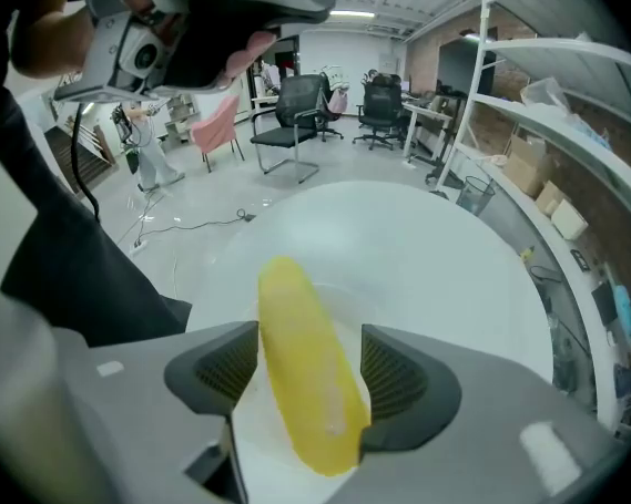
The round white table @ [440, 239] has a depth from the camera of 0.233 m.
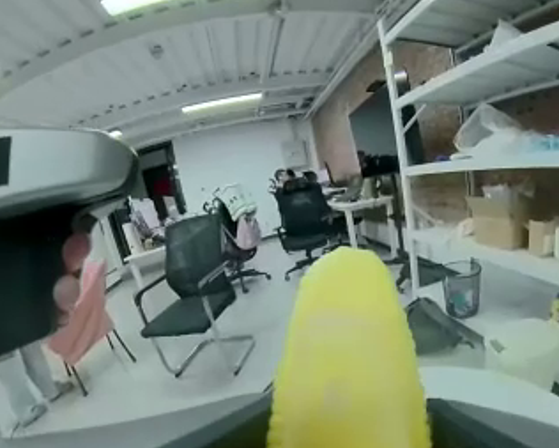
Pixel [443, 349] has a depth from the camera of 1.136 m.
